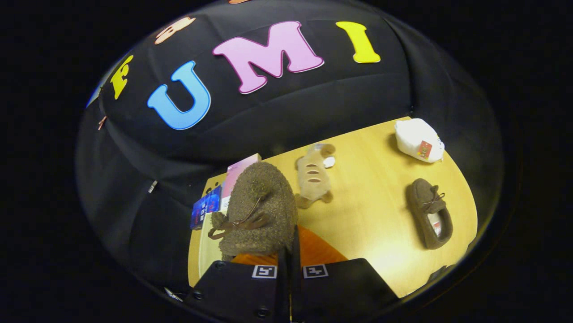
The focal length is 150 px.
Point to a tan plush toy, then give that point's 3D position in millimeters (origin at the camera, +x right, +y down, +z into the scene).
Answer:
[313, 177], at (69, 34, 430)

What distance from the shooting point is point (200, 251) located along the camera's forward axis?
263 mm

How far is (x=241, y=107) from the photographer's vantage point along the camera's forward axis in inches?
21.43

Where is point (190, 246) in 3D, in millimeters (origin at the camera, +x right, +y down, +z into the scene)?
(-489, 446, 488)

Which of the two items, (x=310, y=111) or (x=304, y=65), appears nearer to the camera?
(x=304, y=65)

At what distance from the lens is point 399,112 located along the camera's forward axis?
62.0cm

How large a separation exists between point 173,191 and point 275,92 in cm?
103.9

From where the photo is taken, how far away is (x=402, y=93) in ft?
1.737

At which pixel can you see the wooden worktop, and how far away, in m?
[371,216], 0.333 m

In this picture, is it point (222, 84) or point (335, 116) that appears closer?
point (222, 84)

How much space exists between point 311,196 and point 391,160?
0.320 m

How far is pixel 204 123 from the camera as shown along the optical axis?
22.45 inches

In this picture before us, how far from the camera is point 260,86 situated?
48.6 centimetres

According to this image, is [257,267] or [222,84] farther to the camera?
[222,84]

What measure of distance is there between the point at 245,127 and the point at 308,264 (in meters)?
0.648

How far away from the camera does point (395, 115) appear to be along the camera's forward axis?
0.632m

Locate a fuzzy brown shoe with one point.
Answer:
(259, 211)

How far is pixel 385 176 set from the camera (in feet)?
1.306

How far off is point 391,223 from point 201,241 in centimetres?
50.2

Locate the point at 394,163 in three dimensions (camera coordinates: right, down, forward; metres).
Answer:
(0.354, -0.015, 0.412)
